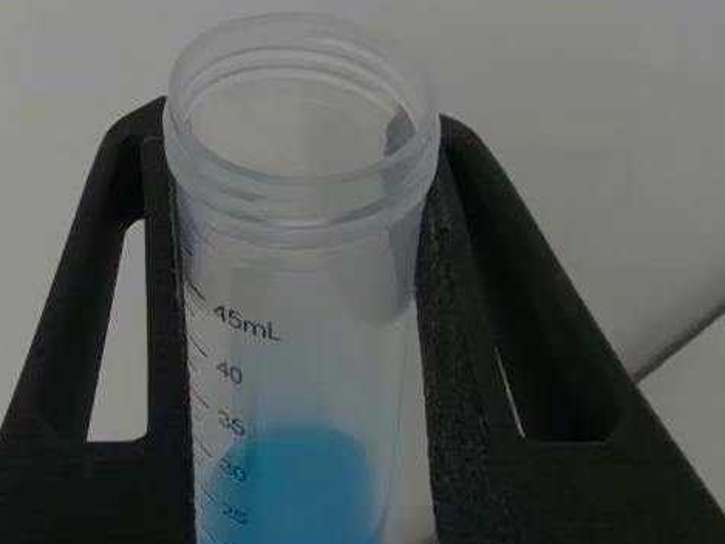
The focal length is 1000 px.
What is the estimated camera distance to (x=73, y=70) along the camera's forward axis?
0.282 meters

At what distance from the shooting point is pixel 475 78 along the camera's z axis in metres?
0.362

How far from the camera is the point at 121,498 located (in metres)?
0.074

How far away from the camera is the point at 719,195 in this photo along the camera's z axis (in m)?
0.468

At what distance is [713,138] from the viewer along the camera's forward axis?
447mm

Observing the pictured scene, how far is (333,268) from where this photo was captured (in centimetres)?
11.2

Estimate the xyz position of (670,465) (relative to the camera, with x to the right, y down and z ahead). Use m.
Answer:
(0.022, 0.014, 0.080)

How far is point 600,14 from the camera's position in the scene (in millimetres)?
380

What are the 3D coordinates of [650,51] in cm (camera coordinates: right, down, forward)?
(11.1, -8.7, 40.2)

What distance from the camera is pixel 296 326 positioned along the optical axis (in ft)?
0.382

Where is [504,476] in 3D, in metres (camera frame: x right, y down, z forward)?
(0.010, 0.015, 0.079)

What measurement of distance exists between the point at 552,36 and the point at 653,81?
0.196 ft

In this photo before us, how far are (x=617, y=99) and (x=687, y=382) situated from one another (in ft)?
0.485

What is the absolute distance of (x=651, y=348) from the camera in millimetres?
496
